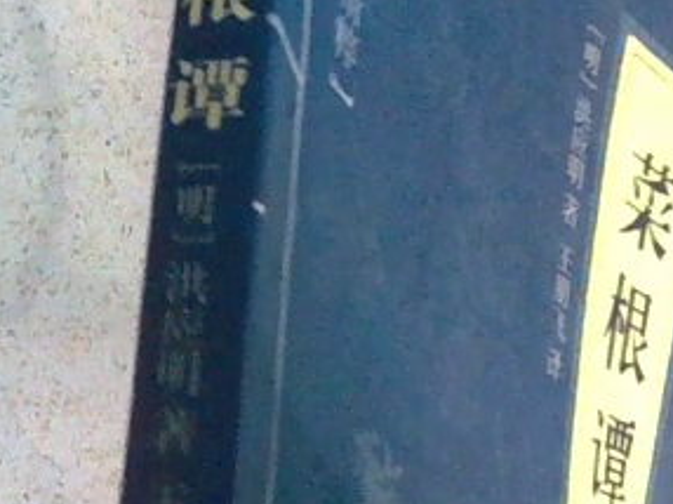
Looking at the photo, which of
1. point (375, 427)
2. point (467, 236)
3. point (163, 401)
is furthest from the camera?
point (467, 236)

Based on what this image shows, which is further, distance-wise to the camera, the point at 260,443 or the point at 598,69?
the point at 598,69

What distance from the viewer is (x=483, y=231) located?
0.11m

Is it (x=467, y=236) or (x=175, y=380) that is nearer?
(x=175, y=380)

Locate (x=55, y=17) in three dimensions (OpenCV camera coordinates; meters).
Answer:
(-0.117, -0.096, 0.402)

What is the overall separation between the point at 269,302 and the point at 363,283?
0.65 inches

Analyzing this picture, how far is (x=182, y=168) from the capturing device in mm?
65

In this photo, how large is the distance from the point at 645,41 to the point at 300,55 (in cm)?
8.7

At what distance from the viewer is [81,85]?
41.5 cm

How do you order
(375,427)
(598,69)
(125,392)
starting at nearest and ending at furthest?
(375,427)
(598,69)
(125,392)

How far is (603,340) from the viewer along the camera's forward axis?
0.14m

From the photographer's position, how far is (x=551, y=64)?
0.391ft

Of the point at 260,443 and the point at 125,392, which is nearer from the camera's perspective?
the point at 260,443

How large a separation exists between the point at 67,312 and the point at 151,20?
169mm

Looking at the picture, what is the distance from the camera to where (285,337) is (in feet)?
0.22

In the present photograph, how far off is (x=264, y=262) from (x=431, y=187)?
0.03 metres

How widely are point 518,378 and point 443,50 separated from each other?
0.04m

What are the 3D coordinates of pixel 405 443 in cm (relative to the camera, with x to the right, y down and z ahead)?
(0.7, 1.9, 8.9)

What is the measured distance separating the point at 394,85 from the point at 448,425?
0.119ft

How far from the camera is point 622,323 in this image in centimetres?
14.3

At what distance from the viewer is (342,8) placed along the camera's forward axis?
0.08m

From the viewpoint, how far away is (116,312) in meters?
0.42

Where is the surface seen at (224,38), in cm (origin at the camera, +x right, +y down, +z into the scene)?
(-0.8, -1.5, 6.8)
